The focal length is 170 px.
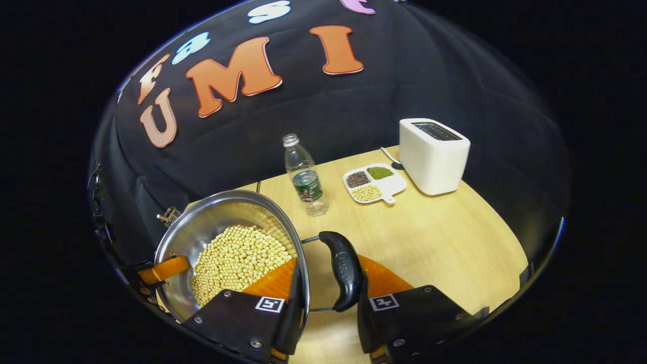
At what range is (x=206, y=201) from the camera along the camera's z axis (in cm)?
20.1

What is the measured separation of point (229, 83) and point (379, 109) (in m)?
0.563

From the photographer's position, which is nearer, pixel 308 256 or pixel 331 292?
pixel 331 292

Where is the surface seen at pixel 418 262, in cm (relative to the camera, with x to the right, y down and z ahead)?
(16.7, 15.4, 22.1)

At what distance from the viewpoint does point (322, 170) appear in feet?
1.786

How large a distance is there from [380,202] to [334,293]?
24.8 cm

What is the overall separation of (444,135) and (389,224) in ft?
0.892

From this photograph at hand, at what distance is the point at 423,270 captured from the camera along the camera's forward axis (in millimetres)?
205

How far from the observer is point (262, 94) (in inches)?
16.91

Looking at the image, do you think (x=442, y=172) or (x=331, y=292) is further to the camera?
(x=442, y=172)

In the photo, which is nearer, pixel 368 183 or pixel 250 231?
pixel 250 231

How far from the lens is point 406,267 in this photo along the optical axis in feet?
0.728

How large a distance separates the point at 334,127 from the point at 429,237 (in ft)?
1.667

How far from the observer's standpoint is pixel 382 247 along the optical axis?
0.889 ft

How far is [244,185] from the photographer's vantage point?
628 mm

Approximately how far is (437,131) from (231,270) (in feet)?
1.697

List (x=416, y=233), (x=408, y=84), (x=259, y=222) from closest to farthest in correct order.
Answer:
1. (x=259, y=222)
2. (x=416, y=233)
3. (x=408, y=84)

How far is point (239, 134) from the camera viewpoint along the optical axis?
1.627ft

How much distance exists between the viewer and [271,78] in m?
0.394

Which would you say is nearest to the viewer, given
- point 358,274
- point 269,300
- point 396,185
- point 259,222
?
point 269,300

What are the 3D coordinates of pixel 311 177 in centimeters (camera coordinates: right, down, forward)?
(-2.6, -1.9, 31.6)

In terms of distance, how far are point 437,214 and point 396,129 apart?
0.470 m

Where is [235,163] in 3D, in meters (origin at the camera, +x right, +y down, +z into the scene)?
(-0.346, -0.099, 0.560)
